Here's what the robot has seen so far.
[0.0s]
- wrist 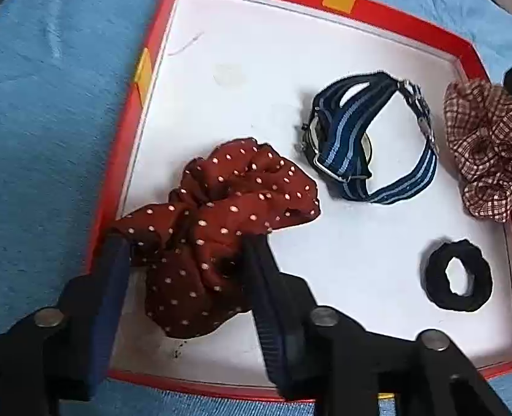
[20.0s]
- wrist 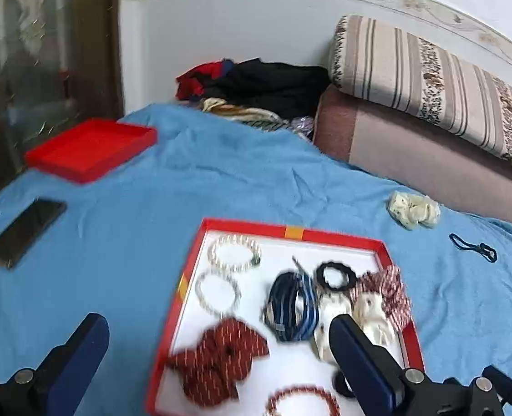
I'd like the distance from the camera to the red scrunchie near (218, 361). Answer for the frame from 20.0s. It's about 21.2cm away.
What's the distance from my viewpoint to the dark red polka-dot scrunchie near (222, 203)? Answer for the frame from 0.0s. About 14.1cm from the camera.
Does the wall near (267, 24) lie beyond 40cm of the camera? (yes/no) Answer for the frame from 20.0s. Yes.
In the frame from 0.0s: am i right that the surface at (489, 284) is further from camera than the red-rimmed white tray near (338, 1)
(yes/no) No.
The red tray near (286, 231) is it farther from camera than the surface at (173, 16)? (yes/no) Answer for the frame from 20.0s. No.
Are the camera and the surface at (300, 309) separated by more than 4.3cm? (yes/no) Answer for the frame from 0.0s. Yes.
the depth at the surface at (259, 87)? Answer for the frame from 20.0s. Close to 79.8cm.
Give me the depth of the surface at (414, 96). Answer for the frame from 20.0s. About 56.5cm from the camera.
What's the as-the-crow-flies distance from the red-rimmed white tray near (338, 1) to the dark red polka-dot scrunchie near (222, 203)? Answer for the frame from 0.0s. Looks like 21.0cm.
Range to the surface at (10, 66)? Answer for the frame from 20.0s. I'd say 53.9cm.
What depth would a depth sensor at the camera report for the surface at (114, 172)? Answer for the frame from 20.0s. Close to 50.0cm.
